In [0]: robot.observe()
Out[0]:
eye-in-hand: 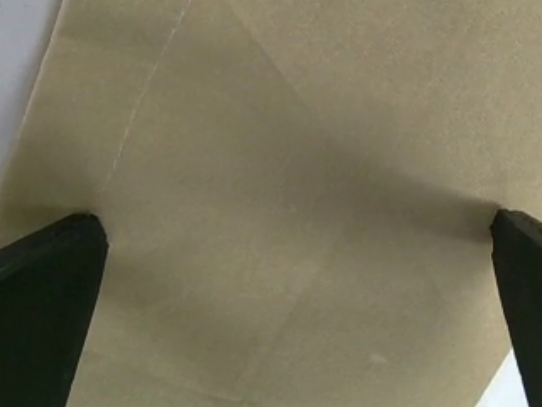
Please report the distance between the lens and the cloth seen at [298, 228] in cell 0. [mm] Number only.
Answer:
158
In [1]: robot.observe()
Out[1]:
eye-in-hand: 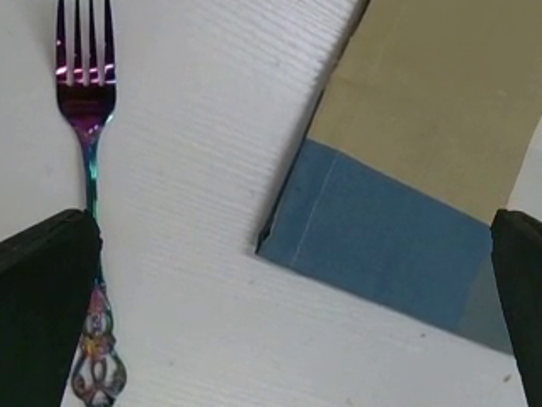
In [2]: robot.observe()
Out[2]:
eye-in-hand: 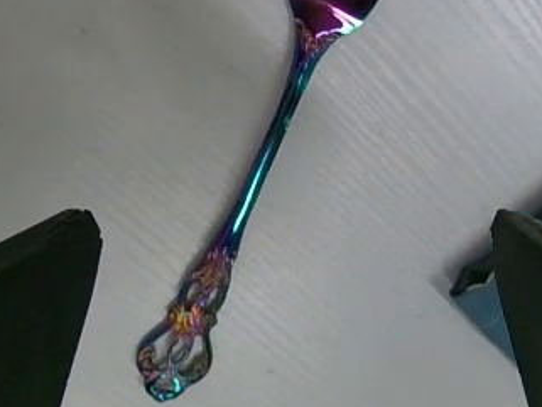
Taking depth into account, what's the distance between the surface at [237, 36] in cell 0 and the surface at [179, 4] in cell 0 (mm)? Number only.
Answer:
13
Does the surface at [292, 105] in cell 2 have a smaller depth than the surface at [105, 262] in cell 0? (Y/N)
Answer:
N
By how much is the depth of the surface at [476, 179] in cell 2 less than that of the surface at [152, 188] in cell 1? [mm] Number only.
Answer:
114
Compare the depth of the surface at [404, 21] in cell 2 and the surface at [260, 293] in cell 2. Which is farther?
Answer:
surface at [260, 293] in cell 2
